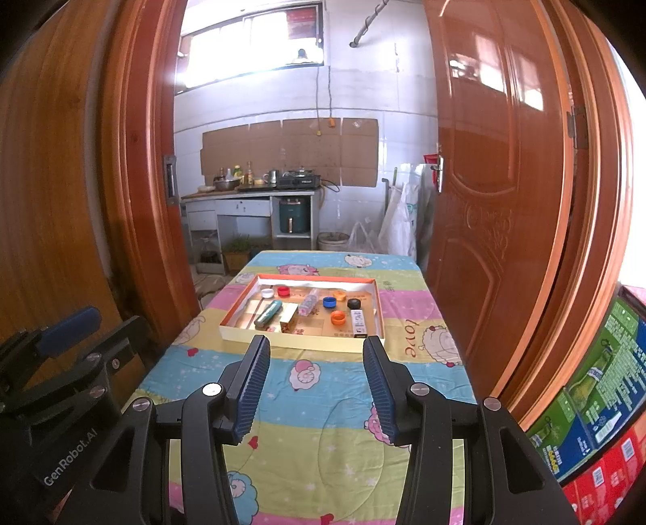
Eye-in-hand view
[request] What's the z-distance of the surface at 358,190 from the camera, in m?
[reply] About 2.203 m.
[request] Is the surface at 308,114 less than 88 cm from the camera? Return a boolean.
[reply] False
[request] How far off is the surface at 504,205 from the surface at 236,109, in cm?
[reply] About 247.3 cm.
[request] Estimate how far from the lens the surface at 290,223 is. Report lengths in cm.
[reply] About 201.1 cm.
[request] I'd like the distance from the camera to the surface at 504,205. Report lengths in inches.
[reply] About 21.7 in.
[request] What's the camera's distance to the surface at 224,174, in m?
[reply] About 2.290 m.
